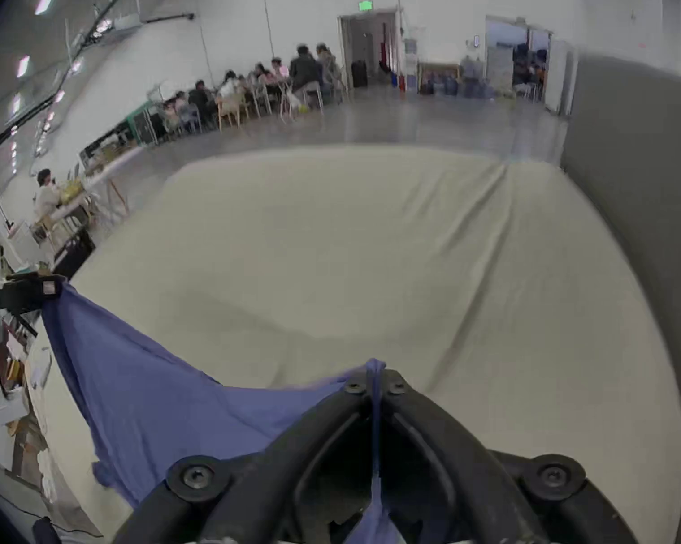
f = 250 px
The spot at 542,142 is at a depth of 2.390 meters.
Seen from the camera, the spot at 430,387 lies at a depth of 0.327 meters.
Between the spot at 252,74 and the spot at 496,360, the greater distance from the camera belongs to the spot at 252,74.
The z-distance from the camera to the spot at 326,313 is 0.447 meters.
Comparing the spot at 256,388 with the spot at 383,52, the object at greater depth is the spot at 383,52.
distance from the spot at 256,388 to the spot at 496,360 is roughly 0.371 meters
